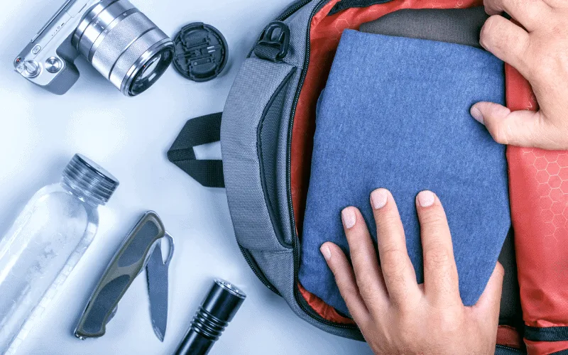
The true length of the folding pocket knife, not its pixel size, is 11.5 cm.
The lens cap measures 5.3 cm across.
